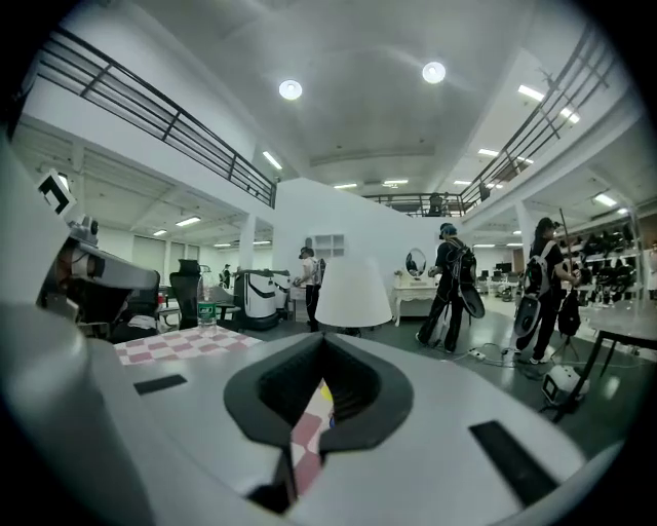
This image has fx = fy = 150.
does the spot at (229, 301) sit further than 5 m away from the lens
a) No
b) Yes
a
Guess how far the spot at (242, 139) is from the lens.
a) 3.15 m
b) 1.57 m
a
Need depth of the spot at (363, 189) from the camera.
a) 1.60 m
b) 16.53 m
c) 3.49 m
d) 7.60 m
d
